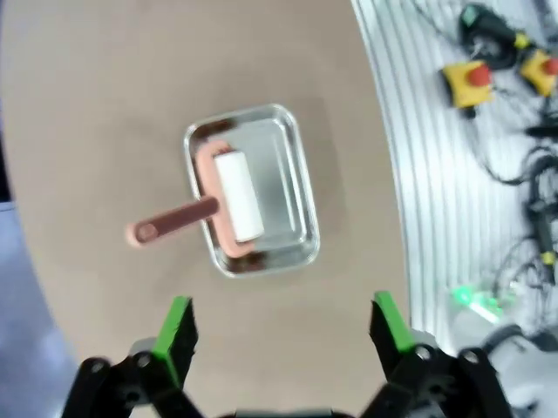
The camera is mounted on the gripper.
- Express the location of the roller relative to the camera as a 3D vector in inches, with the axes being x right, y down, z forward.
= (-2.2, -0.4, 14.1)
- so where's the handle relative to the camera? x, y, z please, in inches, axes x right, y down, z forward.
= (-4.8, 0.7, 10.6)
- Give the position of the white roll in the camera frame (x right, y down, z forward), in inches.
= (-2.1, -2.2, 14.0)
